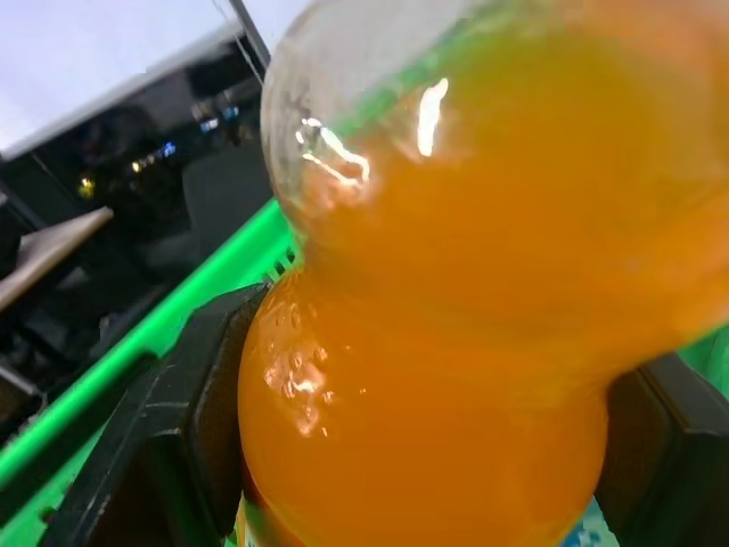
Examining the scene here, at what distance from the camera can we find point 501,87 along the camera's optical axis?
63 millimetres

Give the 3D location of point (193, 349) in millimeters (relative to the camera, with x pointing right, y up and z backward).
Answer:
(-26, -11, -67)

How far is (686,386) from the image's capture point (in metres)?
0.065

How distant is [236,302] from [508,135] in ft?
0.172

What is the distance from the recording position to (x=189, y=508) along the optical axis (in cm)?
6.0

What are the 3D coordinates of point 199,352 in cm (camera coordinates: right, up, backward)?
(-2.4, -1.1, -6.6)

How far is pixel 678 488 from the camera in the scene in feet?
0.204

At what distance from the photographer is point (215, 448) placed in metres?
0.061

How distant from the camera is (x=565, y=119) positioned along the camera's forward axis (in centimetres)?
6.1

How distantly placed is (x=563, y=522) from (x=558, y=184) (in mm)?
52

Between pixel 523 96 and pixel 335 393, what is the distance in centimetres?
4.9

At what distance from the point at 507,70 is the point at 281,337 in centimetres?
5.0

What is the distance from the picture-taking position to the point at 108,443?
0.058 meters

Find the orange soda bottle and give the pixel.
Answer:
(456, 286)

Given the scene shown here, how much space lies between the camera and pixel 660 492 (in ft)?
0.209
